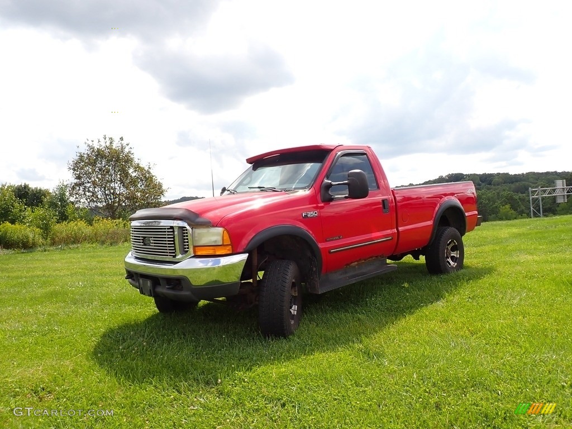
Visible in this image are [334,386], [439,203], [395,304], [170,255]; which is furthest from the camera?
[439,203]

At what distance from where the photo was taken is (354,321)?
434cm

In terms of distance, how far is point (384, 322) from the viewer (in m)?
4.30

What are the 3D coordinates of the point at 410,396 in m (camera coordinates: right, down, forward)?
(0.87, 1.26, 2.80)

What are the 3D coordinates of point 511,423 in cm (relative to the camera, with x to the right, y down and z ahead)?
(138, 127, 246)

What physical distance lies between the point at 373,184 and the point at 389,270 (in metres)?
1.13

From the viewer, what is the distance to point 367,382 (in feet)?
9.87

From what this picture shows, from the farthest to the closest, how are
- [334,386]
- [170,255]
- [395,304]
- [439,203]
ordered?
1. [439,203]
2. [395,304]
3. [170,255]
4. [334,386]

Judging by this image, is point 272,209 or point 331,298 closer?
point 272,209

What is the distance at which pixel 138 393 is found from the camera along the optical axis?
3037 mm

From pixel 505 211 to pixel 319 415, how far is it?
55.5 metres

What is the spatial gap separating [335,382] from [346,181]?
6.85ft

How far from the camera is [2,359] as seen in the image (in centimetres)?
376

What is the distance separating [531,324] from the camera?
3.83m

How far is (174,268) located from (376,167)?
3.13 m

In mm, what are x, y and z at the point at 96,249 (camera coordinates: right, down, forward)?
(-7185, 1348, 15336)

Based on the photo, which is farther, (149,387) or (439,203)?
(439,203)

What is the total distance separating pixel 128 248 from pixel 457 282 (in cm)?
1278

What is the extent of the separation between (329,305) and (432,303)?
1228 millimetres

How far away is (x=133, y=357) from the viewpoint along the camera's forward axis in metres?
3.68

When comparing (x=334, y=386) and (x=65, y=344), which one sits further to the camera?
(x=65, y=344)

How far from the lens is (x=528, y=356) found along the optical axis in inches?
126

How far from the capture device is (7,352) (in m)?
3.93
